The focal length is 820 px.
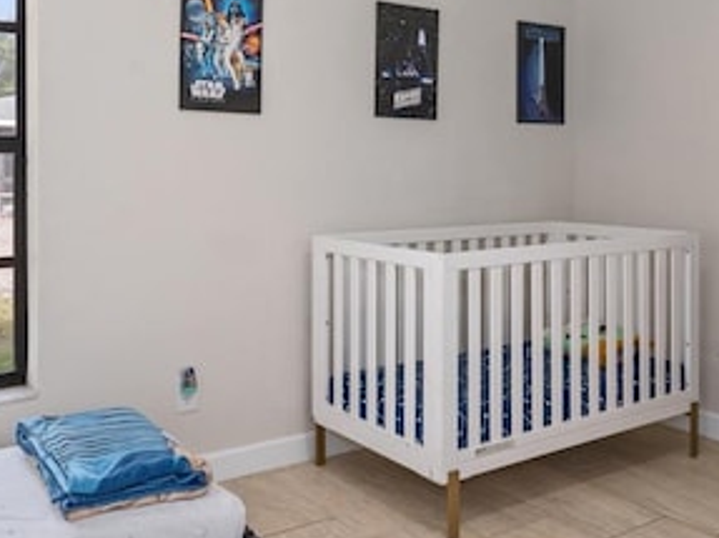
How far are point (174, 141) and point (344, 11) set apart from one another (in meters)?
0.96

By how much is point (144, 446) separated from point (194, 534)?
0.30m

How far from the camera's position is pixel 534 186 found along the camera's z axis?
13.7 ft

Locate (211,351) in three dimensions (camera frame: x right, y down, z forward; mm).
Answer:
(-571, 309, 3209)

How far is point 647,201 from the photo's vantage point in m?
3.98

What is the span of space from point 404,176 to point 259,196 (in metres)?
0.74

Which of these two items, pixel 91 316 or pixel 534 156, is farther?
pixel 534 156

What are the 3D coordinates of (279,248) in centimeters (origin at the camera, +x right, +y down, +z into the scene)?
(-33, -9, 334)

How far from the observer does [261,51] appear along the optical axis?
3.18 metres

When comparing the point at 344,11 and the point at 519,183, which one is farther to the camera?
the point at 519,183

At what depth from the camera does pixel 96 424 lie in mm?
2536

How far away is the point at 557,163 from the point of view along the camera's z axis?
426cm

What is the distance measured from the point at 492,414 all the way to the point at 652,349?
0.94 meters

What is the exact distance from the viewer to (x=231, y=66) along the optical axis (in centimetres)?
311

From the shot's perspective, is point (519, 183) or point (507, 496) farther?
point (519, 183)

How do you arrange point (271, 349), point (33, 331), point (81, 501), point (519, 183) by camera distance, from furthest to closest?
point (519, 183) → point (271, 349) → point (33, 331) → point (81, 501)

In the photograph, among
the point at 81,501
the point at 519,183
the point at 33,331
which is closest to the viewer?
the point at 81,501

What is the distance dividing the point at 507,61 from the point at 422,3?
1.92 ft

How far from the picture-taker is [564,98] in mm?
4243

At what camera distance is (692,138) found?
12.3 ft

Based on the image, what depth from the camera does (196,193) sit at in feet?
10.2

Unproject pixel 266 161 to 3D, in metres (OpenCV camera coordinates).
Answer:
(-0.37, -0.44, 3.26)

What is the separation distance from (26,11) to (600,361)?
97.9 inches
